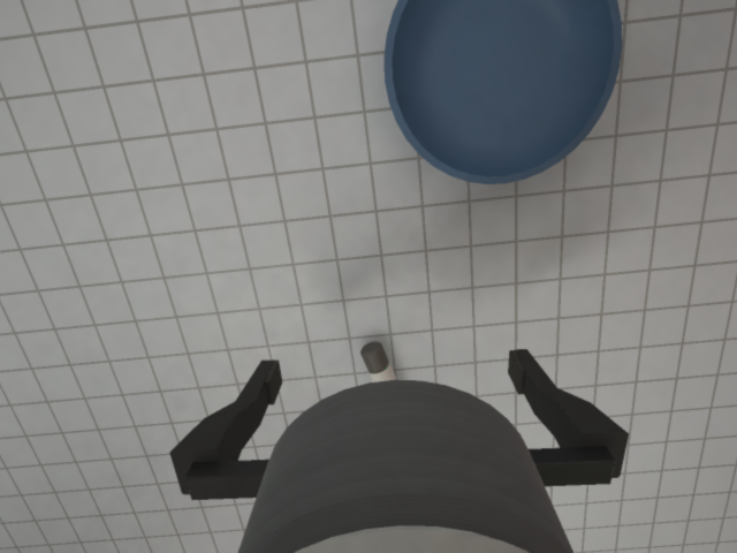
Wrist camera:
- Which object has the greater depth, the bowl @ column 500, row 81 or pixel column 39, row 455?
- Pixel column 39, row 455
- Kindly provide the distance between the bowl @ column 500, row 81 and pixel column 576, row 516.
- 0.250m
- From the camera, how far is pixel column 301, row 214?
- 0.187m
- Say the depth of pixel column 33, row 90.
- 0.174m
